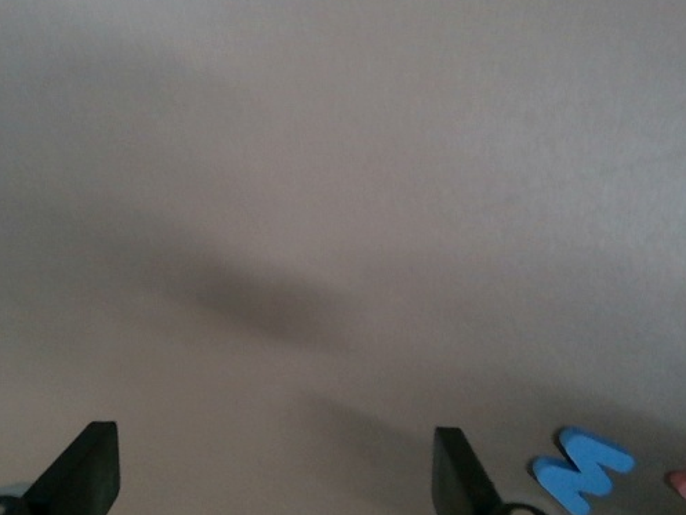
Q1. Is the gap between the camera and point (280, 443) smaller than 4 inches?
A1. no

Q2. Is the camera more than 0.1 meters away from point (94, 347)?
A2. yes

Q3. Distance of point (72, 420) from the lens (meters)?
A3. 0.254 meters

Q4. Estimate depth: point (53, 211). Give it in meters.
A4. 0.229 meters

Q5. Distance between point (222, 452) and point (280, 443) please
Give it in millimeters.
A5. 29 millimeters

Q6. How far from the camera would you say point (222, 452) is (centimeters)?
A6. 25.7 centimeters

